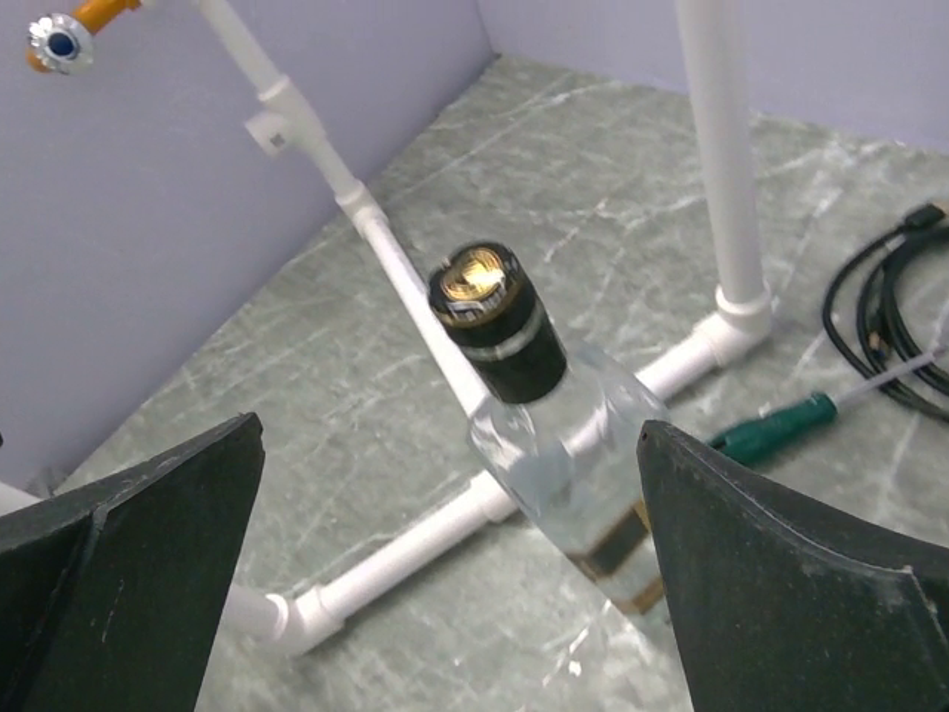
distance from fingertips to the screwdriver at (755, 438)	297 mm.
